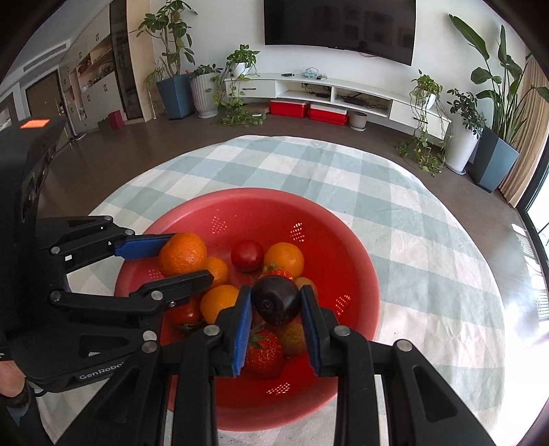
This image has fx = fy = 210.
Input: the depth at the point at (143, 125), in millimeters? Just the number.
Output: 2325
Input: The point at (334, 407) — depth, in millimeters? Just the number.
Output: 118
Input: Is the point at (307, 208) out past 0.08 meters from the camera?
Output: yes
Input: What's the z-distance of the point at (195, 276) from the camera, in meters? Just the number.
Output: 0.125
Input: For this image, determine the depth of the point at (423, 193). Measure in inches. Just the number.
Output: 11.2
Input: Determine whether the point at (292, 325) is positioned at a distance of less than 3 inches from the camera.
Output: no
